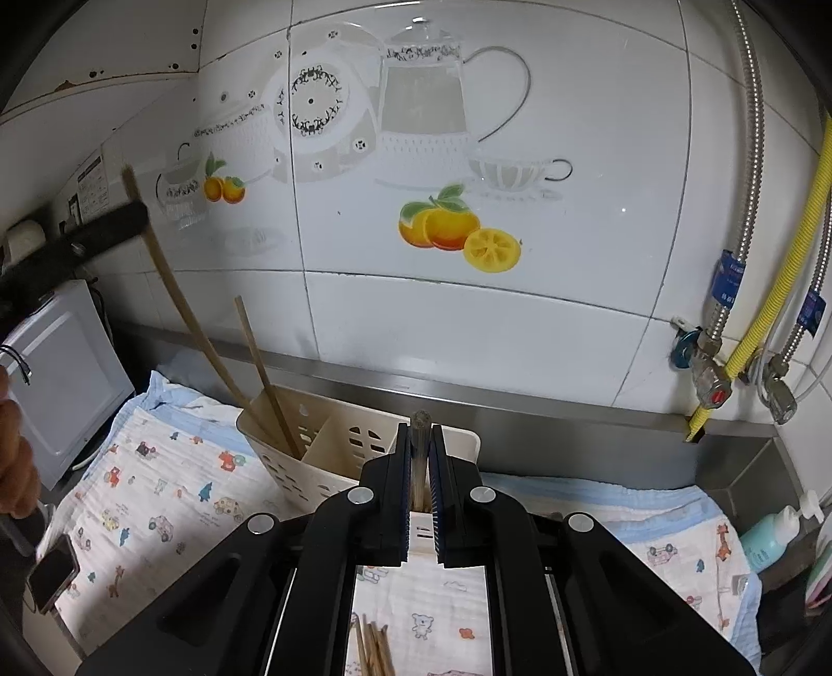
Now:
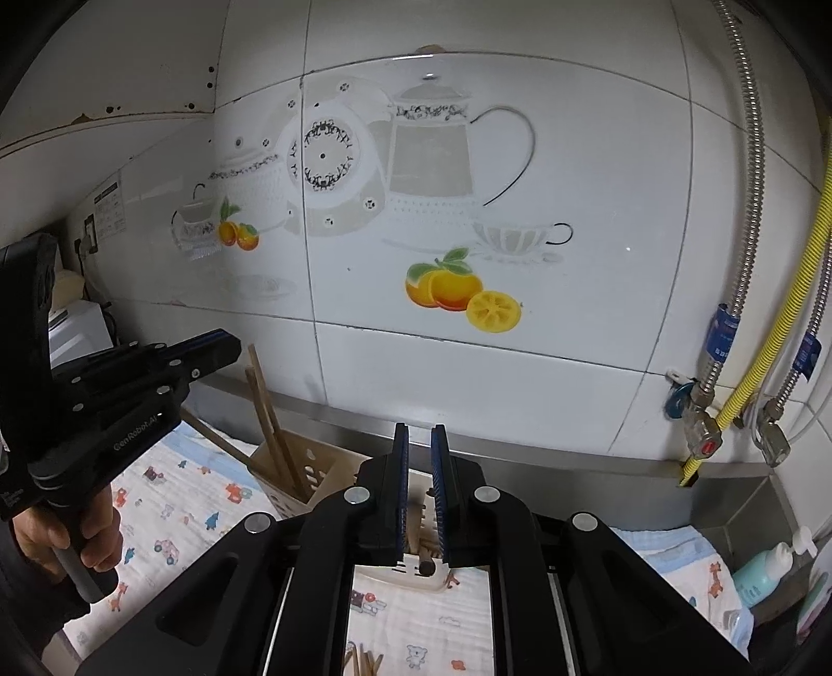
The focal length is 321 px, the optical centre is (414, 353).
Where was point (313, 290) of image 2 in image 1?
[302, 238]
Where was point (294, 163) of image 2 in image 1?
[281, 110]
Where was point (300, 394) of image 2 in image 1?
[291, 351]
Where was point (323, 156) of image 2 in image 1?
[311, 101]
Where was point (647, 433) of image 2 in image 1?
[652, 384]
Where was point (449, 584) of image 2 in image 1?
hidden
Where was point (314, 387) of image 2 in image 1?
[306, 341]
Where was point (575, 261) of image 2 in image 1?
[575, 198]
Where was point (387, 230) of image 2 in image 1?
[378, 170]
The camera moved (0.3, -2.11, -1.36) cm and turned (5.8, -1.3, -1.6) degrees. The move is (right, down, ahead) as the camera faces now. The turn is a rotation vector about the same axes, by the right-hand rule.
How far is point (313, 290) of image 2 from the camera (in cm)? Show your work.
In image 1: (302, 238)
Lens distortion: too large to triangulate
Estimated depth ≈ 30.2 cm
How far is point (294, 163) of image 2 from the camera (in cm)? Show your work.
In image 1: (281, 110)
Lens distortion: too large to triangulate
Estimated depth ≈ 24.0 cm
